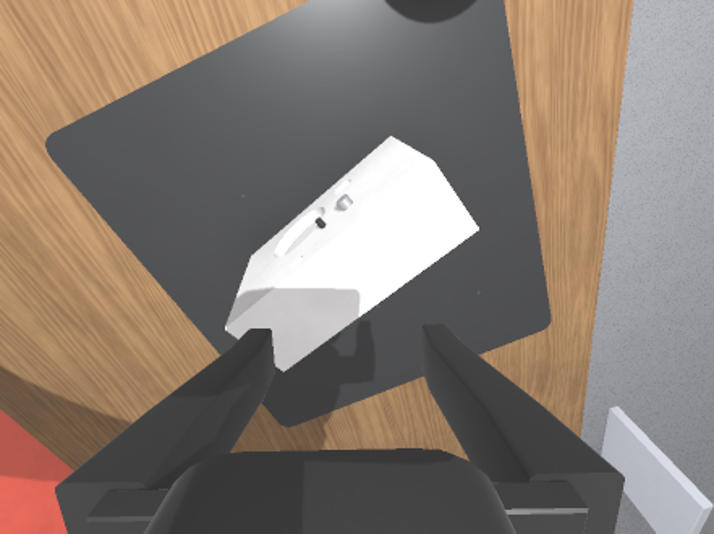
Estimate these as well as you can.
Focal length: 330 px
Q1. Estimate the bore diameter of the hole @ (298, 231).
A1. about 5 cm

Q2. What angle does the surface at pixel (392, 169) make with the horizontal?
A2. about 90 deg

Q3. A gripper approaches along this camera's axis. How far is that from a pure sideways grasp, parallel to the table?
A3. about 61 deg

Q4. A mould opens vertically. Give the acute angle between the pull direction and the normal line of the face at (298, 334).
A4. about 0 deg

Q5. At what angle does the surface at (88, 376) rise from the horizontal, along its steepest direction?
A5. about 0 deg

